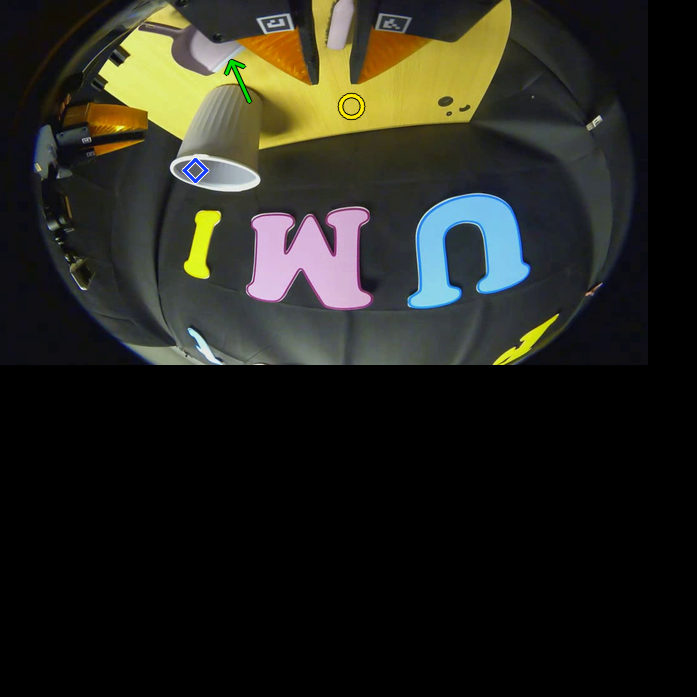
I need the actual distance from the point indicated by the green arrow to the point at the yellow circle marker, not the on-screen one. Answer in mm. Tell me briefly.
I'd say 330 mm.
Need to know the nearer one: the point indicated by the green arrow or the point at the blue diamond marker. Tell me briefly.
The point indicated by the green arrow is closest.
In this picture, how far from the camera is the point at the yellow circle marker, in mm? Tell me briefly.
494 mm.
